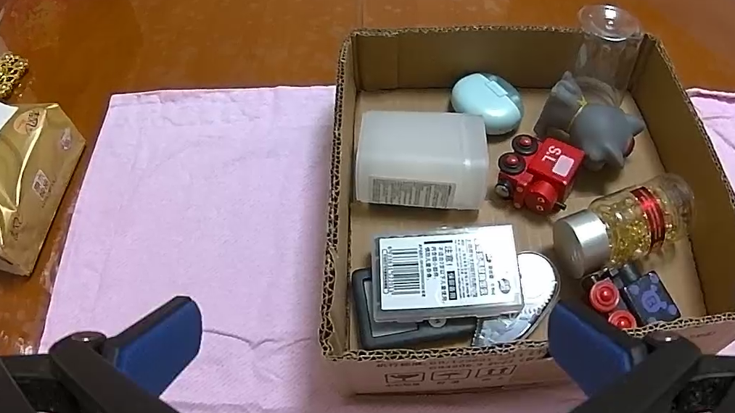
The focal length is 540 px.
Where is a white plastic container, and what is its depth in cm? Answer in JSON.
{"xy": [421, 161], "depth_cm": 32.9}
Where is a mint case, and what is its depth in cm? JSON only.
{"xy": [487, 103], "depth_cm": 39.1}
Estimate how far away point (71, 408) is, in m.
0.082
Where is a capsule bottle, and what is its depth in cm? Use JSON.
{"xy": [628, 221], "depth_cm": 29.7}
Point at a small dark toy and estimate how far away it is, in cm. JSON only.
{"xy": [635, 301], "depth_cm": 28.5}
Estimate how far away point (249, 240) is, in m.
0.364
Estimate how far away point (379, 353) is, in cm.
24.1
